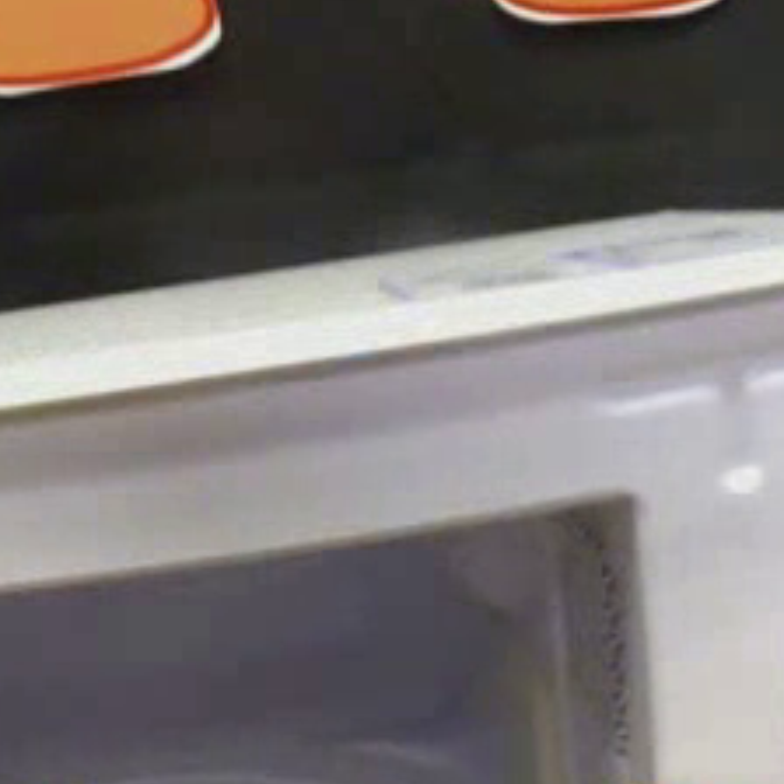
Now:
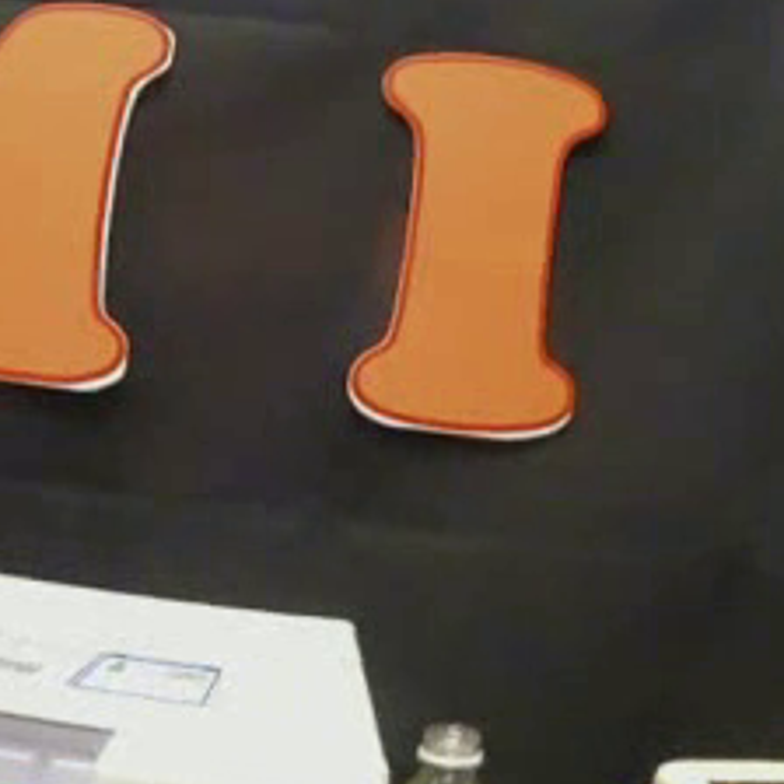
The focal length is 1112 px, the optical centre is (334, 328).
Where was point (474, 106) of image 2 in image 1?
out of view
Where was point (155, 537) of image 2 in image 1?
[328, 235]
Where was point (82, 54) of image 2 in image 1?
out of view
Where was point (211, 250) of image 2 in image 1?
out of view
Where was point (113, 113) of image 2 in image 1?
out of view
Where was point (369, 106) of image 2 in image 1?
out of view
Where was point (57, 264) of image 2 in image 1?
out of view
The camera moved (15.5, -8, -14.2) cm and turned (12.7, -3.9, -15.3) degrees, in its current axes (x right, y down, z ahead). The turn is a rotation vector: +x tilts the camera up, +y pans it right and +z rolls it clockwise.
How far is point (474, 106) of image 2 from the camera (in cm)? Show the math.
In image 1: out of view, so can't triangulate
Estimated depth ≈ 78.1 cm
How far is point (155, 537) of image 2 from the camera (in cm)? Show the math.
In image 1: (328, 235)
Lens distortion: too large to triangulate
Estimated depth ≈ 73.3 cm
